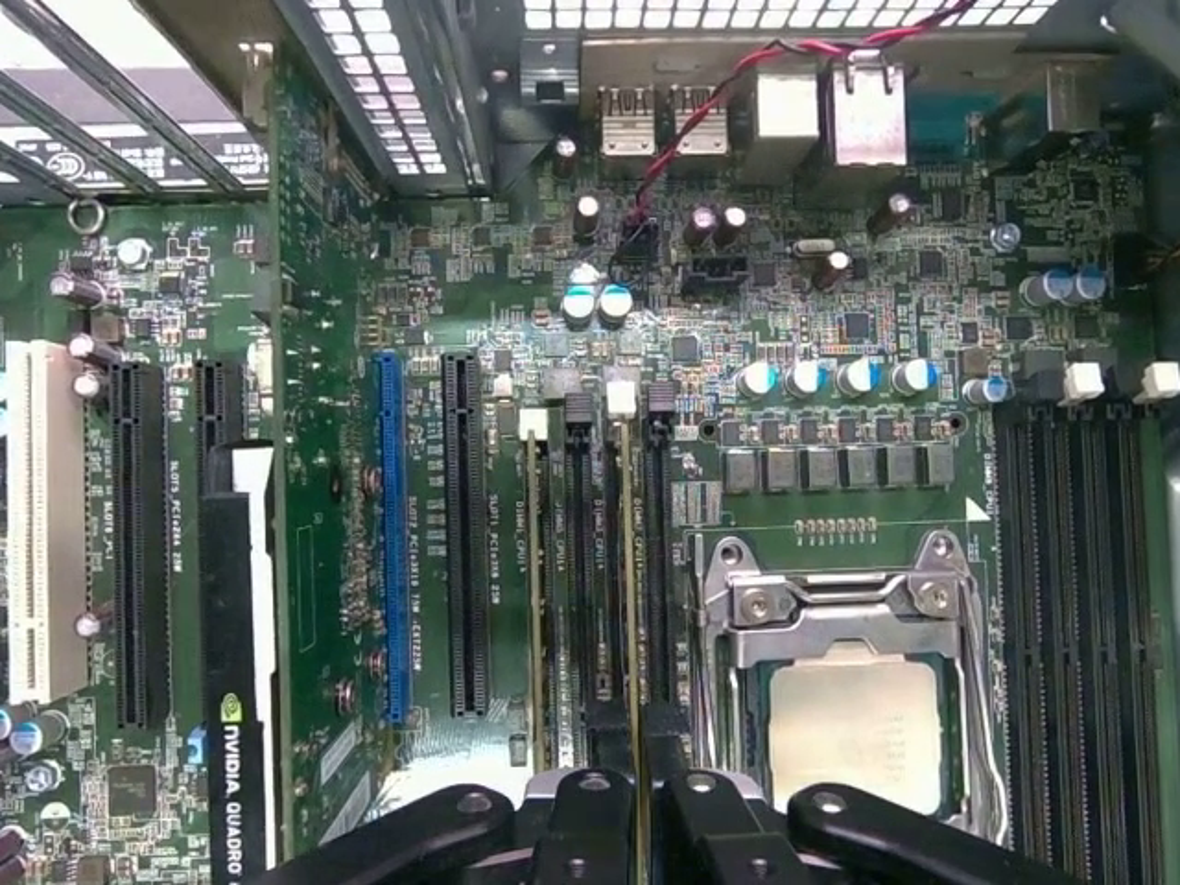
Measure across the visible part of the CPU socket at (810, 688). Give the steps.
Real size ≈ 7.6 cm
Opposite edges: (693, 690), (988, 685)
Size in the image = sqrt((988 - 693)^2 + (690 - 685)^2) = 295 px
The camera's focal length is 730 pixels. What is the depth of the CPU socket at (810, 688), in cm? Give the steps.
Distance from the camera = focal length * real size / size in the image = 730 * 7.6 / 295 = 18.8 cm
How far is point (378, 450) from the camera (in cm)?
17.5
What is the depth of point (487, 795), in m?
0.109
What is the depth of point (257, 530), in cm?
11.7
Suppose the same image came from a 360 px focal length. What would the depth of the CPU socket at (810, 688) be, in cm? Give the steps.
Distance from the camera = focal length * real size / size in the image = 360 * 7.6 / 295 = 9.3 cm
